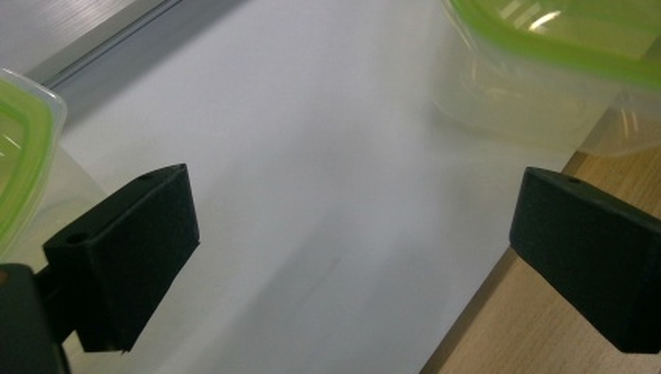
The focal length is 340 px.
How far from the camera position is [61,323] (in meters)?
0.06

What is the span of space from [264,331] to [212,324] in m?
0.02

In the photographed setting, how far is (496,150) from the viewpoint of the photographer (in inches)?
5.69

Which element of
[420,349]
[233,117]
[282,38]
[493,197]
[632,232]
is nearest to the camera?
[632,232]

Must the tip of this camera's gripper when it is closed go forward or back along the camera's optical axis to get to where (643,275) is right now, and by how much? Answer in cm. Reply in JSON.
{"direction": "back", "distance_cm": 5.1}

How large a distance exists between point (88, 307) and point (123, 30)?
0.696ft

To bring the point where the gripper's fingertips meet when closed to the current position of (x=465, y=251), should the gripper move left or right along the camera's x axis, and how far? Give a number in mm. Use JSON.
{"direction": "right", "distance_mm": 40}

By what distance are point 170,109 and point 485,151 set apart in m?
0.16

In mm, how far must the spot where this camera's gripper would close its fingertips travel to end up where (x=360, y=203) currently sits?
30

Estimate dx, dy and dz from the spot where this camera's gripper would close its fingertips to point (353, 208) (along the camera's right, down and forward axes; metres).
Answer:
(-0.001, 0.007, 0.029)

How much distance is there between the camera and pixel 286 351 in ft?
0.38

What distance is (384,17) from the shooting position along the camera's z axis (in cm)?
19.5

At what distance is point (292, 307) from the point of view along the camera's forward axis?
4.87 inches

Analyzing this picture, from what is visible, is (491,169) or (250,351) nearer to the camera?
(250,351)

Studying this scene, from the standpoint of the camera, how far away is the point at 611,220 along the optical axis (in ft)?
0.21

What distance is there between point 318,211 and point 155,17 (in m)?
0.18

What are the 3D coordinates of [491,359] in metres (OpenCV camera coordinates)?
(0.057, 0.061, 0.118)

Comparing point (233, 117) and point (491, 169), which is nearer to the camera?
point (491, 169)

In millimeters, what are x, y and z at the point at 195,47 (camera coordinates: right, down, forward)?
(-82, -85, 205)

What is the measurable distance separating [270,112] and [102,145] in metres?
0.09

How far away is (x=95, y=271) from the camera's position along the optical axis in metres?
0.06

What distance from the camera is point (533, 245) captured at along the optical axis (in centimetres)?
8.9

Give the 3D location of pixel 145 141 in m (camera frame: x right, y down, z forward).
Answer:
(-0.095, -0.024, 0.174)

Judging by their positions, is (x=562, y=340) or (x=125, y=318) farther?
(x=562, y=340)

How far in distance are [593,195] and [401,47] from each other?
13.5cm

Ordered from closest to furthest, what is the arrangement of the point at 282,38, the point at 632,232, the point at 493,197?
the point at 632,232 → the point at 493,197 → the point at 282,38

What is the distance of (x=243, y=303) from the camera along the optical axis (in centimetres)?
12.7
